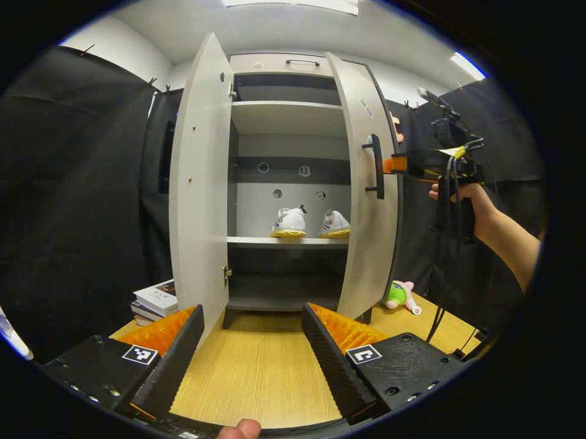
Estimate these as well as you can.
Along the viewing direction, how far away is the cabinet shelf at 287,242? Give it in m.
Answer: 0.480 metres
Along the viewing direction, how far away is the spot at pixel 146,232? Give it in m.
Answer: 0.846 metres
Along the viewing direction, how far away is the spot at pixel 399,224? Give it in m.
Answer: 0.523 metres
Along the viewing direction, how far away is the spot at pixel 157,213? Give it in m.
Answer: 0.848 metres
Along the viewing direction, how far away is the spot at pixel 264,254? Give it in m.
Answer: 0.792 metres
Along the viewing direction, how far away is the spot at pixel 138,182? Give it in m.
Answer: 0.770 metres
